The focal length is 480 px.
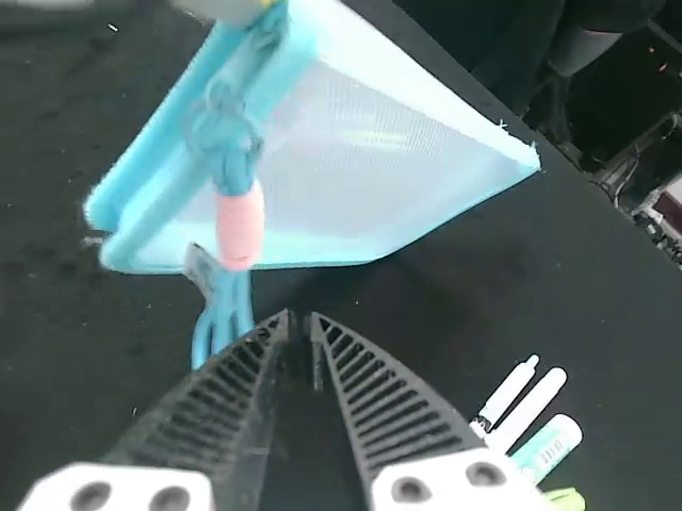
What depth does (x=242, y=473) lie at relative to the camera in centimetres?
8.9

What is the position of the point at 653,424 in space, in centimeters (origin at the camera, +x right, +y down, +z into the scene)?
(22.1, 12.1, 33.5)

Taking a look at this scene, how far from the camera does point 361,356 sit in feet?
0.365

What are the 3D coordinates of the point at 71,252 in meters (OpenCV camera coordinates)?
(-0.150, 0.002, 0.279)

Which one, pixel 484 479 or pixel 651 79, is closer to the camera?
pixel 484 479

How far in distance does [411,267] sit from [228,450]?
26.5 centimetres

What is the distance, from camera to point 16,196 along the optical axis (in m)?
0.284

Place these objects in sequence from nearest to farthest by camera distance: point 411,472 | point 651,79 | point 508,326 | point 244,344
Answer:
point 411,472 < point 244,344 < point 508,326 < point 651,79

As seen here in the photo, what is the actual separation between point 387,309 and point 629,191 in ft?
4.520

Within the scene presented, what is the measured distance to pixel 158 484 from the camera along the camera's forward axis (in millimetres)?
75

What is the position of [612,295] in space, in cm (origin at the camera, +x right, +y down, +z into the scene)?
(21.5, 3.6, 37.7)

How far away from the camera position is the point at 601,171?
4.423 feet

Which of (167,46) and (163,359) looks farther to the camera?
(167,46)

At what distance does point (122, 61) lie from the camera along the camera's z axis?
0.347 m

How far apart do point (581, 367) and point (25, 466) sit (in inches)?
13.33

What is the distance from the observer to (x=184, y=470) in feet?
0.264

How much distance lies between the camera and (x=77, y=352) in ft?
0.843

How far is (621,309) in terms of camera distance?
1.225 ft

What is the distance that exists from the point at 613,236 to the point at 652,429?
15.4 cm

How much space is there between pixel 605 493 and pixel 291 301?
0.231m

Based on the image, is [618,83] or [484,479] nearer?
[484,479]

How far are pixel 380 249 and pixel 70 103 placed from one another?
0.738ft

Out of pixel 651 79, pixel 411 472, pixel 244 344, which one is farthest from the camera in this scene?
pixel 651 79
